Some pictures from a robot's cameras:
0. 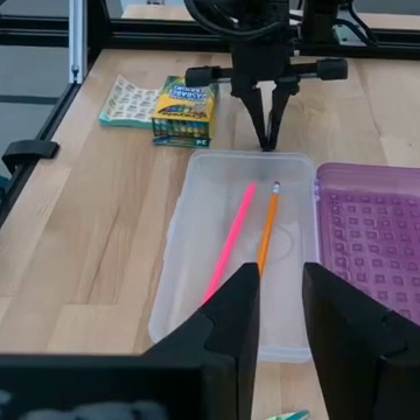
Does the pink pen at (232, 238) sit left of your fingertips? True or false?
true

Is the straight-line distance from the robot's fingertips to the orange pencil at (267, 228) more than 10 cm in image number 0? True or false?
true

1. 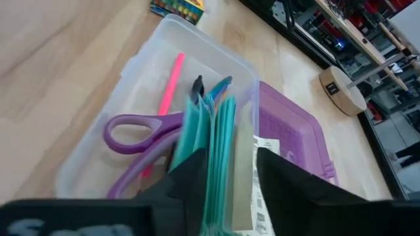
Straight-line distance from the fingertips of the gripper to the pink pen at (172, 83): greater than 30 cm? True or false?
false

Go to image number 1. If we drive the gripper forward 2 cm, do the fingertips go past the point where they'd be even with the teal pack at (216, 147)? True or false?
true

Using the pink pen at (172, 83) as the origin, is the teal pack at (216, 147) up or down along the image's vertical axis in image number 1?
down

